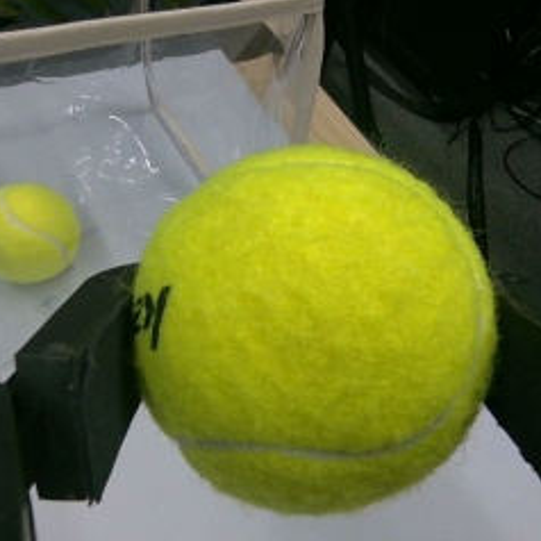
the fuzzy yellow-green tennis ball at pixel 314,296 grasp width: 6.0 centimetres
